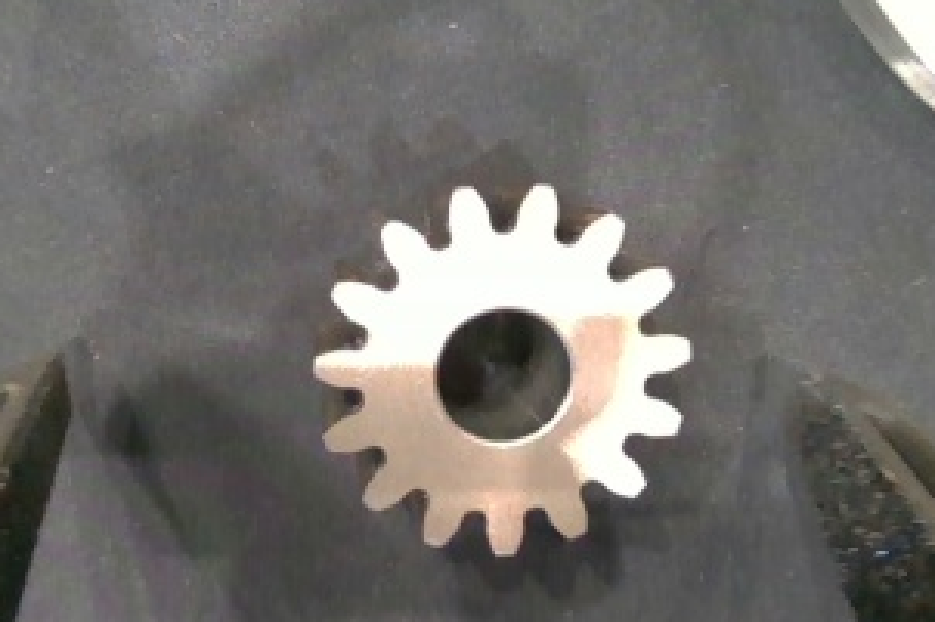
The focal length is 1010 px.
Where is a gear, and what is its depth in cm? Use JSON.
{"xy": [503, 363], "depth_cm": 12.5}
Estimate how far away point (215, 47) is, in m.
0.126
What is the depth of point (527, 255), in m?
0.109
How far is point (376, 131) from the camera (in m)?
0.129
